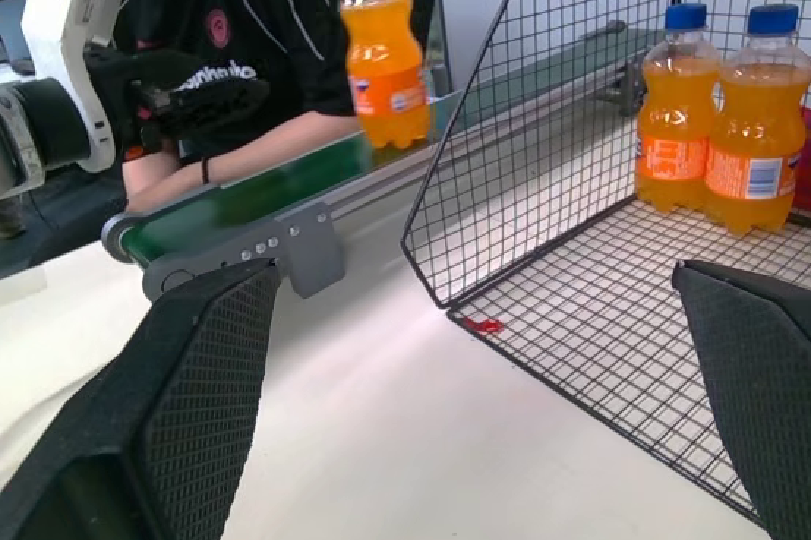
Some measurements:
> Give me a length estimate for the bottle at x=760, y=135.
6.2 inches
